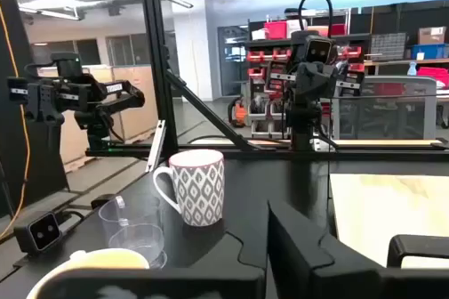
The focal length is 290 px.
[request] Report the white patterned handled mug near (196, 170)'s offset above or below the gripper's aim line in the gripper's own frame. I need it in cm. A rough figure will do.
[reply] down: 11
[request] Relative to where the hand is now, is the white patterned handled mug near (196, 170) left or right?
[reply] left
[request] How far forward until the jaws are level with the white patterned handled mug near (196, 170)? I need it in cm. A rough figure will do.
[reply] 29
